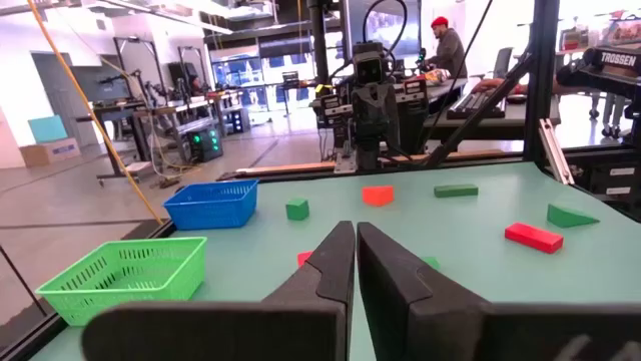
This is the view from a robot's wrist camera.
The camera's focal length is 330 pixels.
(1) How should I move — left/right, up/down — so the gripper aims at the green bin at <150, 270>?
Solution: left by 25.1 centimetres and down by 21.0 centimetres
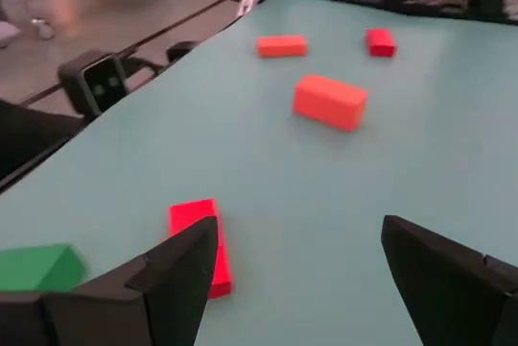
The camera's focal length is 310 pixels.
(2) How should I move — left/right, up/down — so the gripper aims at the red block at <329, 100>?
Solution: right by 4.0 centimetres and up by 2.2 centimetres
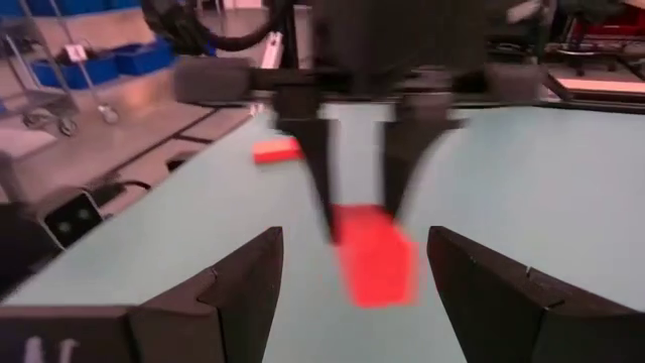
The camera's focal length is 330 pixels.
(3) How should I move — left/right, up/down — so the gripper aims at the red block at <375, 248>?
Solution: right by 1.3 centimetres and down by 2.4 centimetres
